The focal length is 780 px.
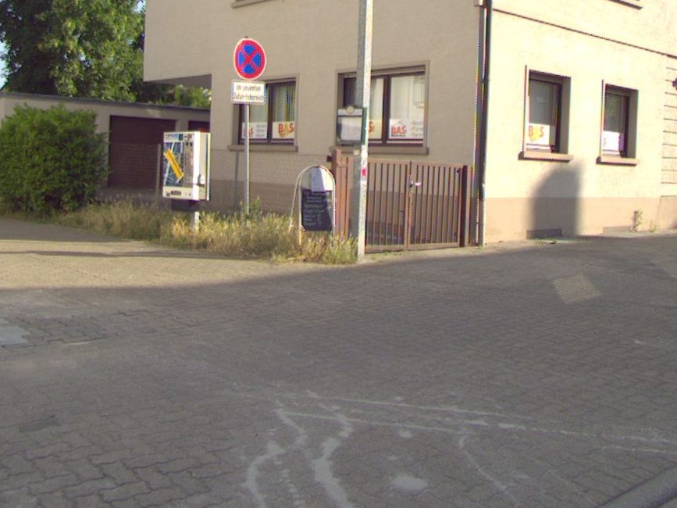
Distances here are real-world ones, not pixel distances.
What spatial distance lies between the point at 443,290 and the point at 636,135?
32.8ft

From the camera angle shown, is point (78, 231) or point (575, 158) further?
point (575, 158)

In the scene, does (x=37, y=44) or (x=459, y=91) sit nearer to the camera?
(x=459, y=91)

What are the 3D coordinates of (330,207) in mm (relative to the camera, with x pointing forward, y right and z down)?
(10715, -121, -628)

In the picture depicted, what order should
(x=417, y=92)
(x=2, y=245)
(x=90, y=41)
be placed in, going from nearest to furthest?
(x=2, y=245)
(x=417, y=92)
(x=90, y=41)

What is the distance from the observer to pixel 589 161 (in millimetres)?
15310

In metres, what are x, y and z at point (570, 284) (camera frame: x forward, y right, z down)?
(9.52, 2.72, 0.32)

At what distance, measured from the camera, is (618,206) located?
53.3ft

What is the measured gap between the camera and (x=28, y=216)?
15.0m

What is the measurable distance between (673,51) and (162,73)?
1225 centimetres

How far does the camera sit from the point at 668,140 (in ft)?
57.7

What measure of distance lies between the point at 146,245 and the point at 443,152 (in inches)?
207

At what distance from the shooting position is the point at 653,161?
1710 cm

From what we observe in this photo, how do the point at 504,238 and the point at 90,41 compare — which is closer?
the point at 504,238

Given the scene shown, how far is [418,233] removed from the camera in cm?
1369

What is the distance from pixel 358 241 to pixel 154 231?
3.31m

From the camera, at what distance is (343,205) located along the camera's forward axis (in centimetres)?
1095

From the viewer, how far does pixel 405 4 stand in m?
13.7

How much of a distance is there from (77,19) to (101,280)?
2254 cm

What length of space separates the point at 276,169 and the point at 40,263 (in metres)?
7.79

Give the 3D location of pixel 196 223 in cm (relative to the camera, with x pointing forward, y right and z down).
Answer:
(1182, -220, -45)

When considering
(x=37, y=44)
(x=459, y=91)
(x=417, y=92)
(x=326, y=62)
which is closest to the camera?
(x=459, y=91)

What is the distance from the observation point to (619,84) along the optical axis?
15812 millimetres
